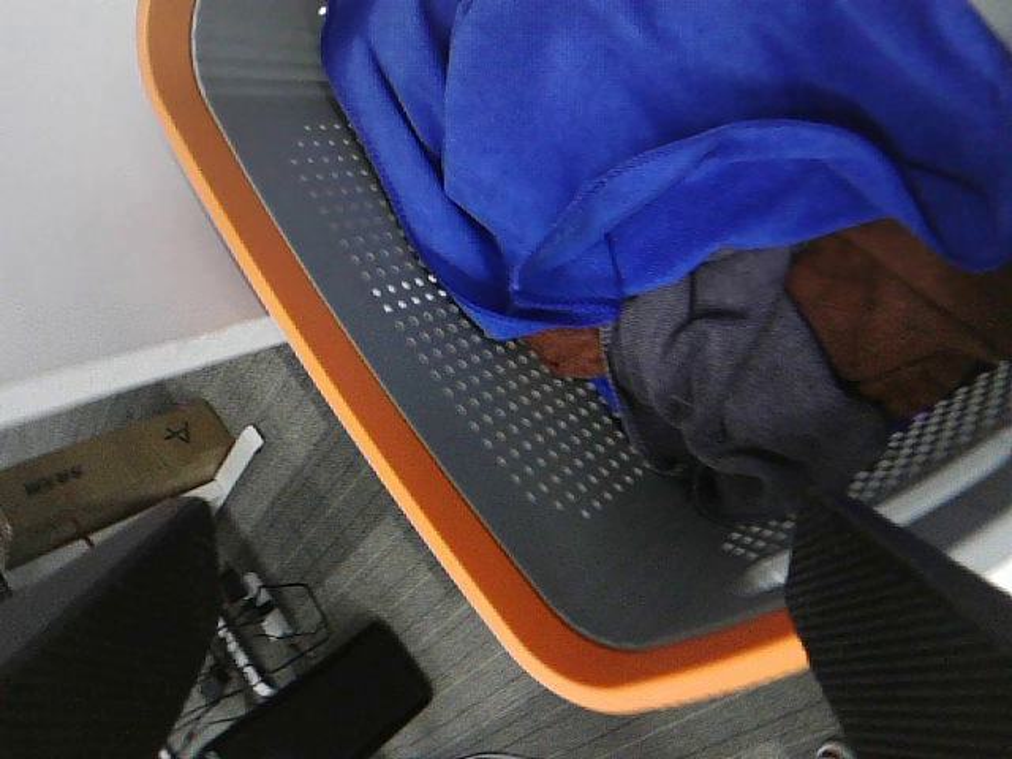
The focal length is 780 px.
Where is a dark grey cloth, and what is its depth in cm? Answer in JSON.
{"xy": [728, 381], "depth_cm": 35.6}
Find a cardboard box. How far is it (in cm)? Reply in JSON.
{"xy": [113, 475], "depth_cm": 189.1}
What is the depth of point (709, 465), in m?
0.374
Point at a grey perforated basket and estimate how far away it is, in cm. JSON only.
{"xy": [475, 427], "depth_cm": 36.6}
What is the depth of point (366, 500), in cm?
175.1
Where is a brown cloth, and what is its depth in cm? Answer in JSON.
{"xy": [902, 310], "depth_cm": 32.6}
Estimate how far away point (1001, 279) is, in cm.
30.5
